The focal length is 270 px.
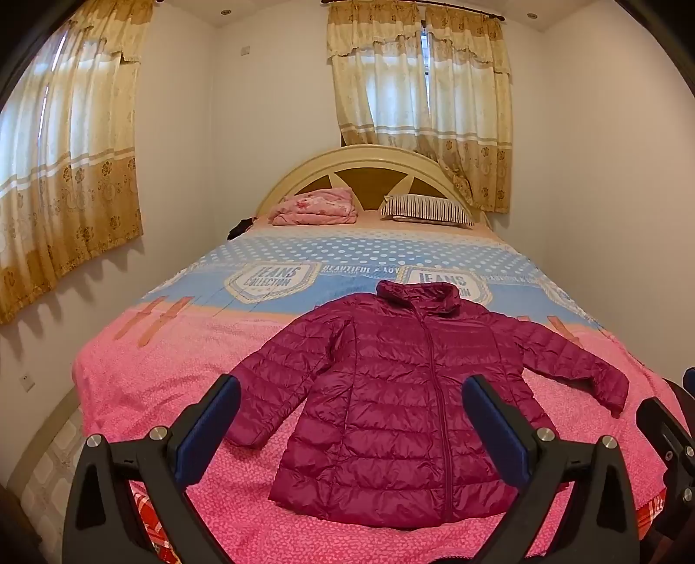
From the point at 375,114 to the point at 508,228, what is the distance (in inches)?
57.08

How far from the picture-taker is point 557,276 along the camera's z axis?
5.715 ft

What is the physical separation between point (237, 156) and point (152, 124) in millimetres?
886

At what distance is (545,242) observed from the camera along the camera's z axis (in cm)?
191.6

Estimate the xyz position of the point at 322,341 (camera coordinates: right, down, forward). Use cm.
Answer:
(-5.7, 8.5, 52.8)

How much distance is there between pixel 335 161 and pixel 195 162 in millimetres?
1221

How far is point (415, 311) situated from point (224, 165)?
7.423 ft

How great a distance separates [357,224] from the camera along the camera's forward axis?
1.65 metres

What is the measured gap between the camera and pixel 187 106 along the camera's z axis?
4.789ft

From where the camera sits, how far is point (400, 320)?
0.60 meters

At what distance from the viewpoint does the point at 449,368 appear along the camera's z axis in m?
0.47

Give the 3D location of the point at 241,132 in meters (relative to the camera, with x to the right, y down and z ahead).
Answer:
(-0.958, -1.463, 1.870)

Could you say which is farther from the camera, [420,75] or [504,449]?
[420,75]

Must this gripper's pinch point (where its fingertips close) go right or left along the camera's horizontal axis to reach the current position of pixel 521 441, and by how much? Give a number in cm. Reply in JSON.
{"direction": "right", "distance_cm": 5.6}

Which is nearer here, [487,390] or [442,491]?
[487,390]

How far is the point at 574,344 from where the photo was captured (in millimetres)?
485

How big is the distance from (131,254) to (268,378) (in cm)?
162.3

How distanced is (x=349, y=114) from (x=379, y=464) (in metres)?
2.17

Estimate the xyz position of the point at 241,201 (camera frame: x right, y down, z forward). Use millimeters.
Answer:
(-980, -872, 2158)

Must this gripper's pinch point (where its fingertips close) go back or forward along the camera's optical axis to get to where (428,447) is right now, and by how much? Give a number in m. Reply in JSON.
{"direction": "forward", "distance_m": 0.199}

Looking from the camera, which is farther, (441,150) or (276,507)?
(441,150)

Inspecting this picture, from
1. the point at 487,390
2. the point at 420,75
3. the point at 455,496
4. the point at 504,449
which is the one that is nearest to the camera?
the point at 504,449

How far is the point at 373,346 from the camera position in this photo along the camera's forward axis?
49.6 centimetres

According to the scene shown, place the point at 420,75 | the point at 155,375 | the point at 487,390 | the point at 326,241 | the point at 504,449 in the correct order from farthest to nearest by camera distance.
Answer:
1. the point at 420,75
2. the point at 326,241
3. the point at 155,375
4. the point at 487,390
5. the point at 504,449

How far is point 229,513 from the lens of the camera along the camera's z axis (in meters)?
0.24

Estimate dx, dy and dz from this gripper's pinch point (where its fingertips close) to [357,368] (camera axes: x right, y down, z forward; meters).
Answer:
(0.012, 0.085, 0.318)

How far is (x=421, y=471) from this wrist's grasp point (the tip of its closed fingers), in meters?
0.28
